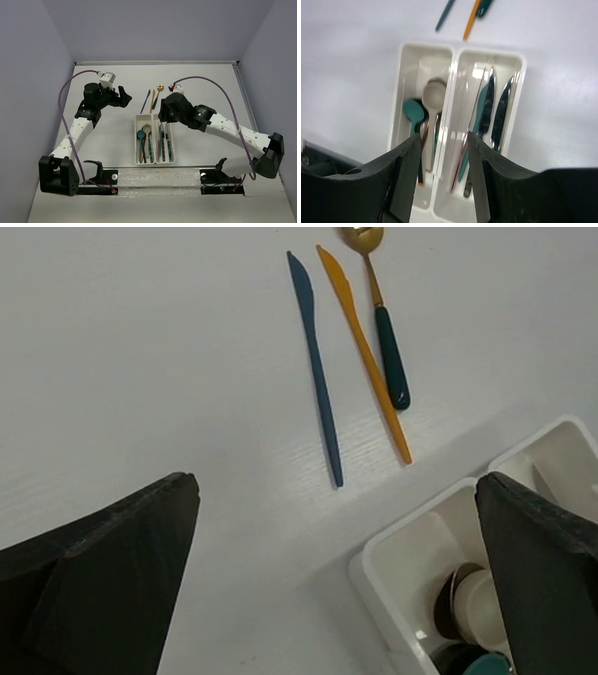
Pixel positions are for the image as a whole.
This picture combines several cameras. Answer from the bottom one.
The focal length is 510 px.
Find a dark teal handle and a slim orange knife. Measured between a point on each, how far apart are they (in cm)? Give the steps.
Dark teal handle: at (392, 361), depth ≈ 38.7 cm
Slim orange knife: at (363, 352), depth ≈ 38.8 cm
Offset in the image plane ≈ 2.3 cm
Depth offset = 38.8 − 38.7 = 0.1 cm
Total distance = √(offset in the image plane² + depth offset²) = √(2.3² + 0.1²) = 2.3 cm
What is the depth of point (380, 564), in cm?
34.2
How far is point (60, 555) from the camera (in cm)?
8.6
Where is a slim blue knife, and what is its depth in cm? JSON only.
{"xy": [316, 365], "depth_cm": 37.2}
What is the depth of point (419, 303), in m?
0.422
